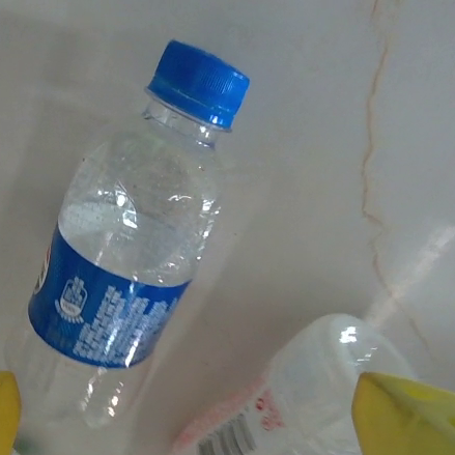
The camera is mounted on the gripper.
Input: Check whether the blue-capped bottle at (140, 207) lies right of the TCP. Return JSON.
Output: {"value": false}
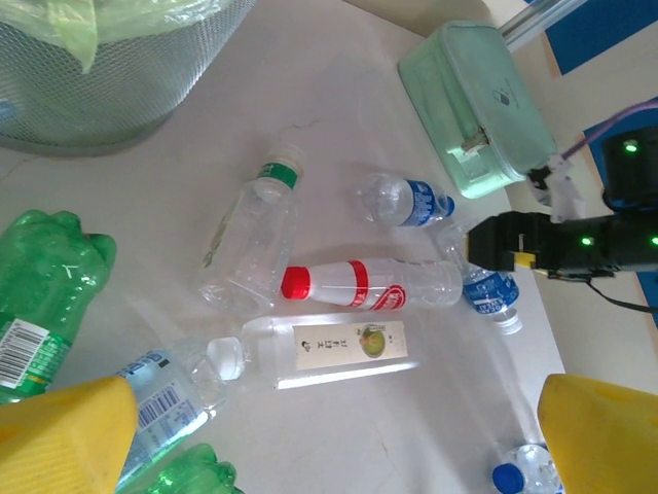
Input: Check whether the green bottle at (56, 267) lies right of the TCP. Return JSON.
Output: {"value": false}
